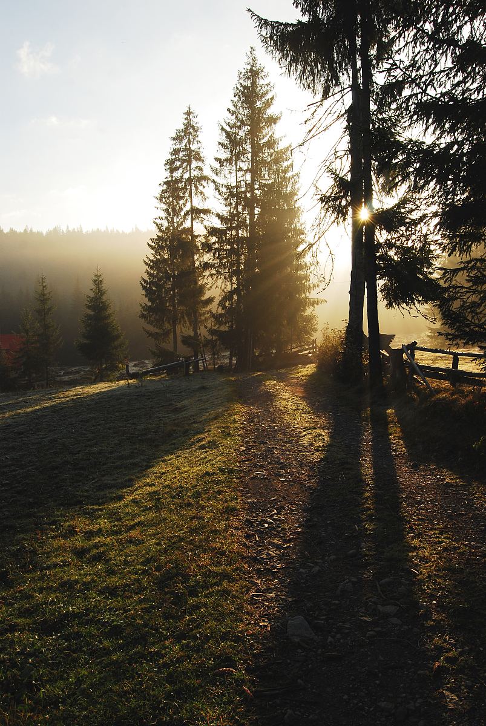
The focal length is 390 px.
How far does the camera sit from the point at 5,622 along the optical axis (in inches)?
179

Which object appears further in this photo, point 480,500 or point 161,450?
point 161,450

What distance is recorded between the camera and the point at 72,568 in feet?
18.2

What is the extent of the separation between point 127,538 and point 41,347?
48.7m

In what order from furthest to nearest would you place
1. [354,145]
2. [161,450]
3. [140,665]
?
[354,145] → [161,450] → [140,665]

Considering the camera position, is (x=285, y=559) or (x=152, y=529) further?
(x=152, y=529)

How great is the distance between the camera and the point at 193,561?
5.27 metres

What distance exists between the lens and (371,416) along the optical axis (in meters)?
10.7

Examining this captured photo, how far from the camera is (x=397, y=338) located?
47344mm

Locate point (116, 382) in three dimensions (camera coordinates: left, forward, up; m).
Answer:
(7.86, 24.36, -1.22)

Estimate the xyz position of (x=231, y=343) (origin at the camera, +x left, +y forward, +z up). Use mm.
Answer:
(810, 27625, 1386)

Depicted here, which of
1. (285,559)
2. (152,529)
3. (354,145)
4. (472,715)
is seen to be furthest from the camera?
(354,145)

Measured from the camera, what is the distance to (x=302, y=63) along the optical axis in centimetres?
1297

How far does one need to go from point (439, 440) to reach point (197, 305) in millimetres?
23955

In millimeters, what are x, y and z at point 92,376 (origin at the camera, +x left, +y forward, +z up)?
(20013, 52062, -1728)

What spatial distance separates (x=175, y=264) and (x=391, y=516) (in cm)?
2749

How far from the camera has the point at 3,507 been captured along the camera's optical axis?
7605 mm

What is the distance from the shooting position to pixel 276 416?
11766 mm

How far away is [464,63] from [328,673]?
34.2 ft

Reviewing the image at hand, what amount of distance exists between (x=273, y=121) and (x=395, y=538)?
87.5 feet

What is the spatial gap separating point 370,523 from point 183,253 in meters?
26.2

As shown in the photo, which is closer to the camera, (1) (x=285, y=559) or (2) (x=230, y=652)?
(2) (x=230, y=652)

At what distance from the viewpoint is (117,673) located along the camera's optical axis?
367 centimetres
